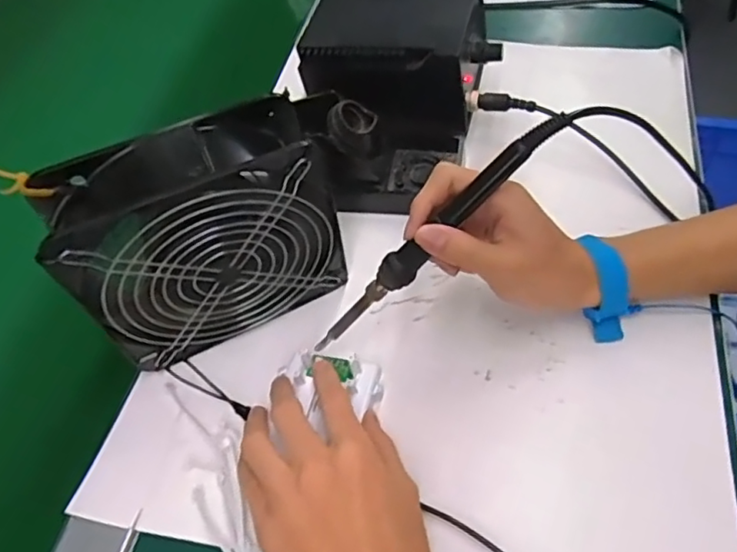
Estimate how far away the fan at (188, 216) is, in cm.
37.5
